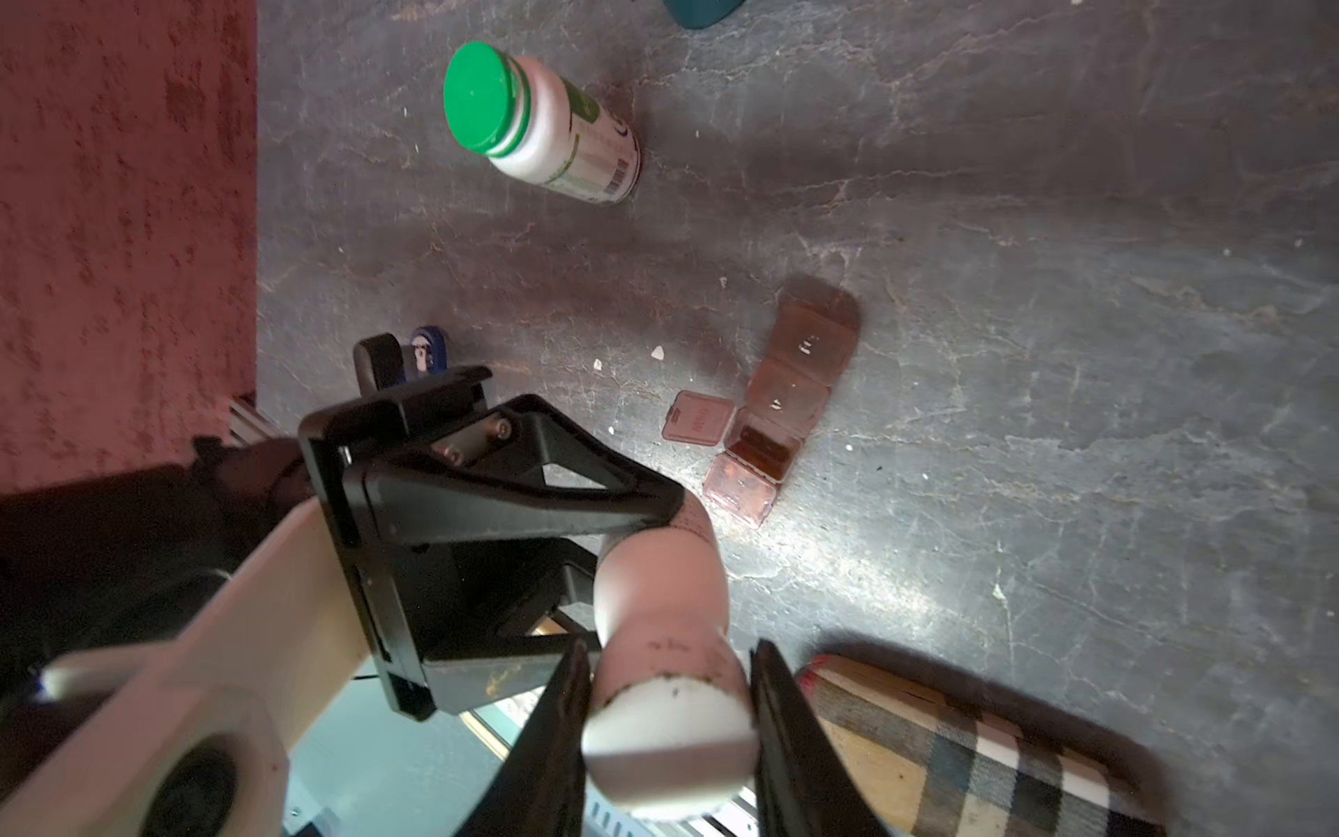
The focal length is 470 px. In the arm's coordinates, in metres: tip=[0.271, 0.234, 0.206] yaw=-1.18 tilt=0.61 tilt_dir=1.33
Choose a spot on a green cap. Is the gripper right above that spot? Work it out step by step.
Green cap: pixel (481, 91)
Going straight down, the gripper lands at: (656, 676)
Gap right in the image ≈ -0.131 m
Gap up in the image ≈ 0.163 m
Image right, in the arm's axes = (cos(yaw), sin(yaw)) = (cos(-1.18), sin(-1.18)) = (0.381, -0.925)
Image up, in the arm's axes = (-sin(yaw), cos(yaw)) = (0.925, 0.381)
Move = gap right × image right + gap up × image up = -0.131 × (0.381, -0.925) + 0.163 × (0.925, 0.381) = (0.101, 0.183) m
Goal = tip + move = (0.271, 0.234) + (0.101, 0.183) = (0.372, 0.417) m
Length of the move = √(0.101² + 0.183²) = 0.209 m
Lined up (within 0.02 m)? 0.209 ≥ 0.02, so no
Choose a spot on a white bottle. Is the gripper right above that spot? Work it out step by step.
White bottle: pixel (523, 117)
Going straight down, the gripper lands at: (656, 676)
Gap right in the image ≈ -0.119 m
Gap up in the image ≈ 0.156 m
Image right, in the arm's axes = (cos(yaw), sin(yaw)) = (cos(-1.18), sin(-1.18)) = (0.381, -0.925)
Image up, in the arm's axes = (-sin(yaw), cos(yaw)) = (0.925, 0.381)
Move = gap right × image right + gap up × image up = -0.119 × (0.381, -0.925) + 0.156 × (0.925, 0.381) = (0.099, 0.170) m
Goal = tip + move = (0.271, 0.234) + (0.099, 0.170) = (0.370, 0.404) m
Length of the move = √(0.099² + 0.170²) = 0.197 m
Lined up (within 0.02 m)? 0.197 ≥ 0.02, so no
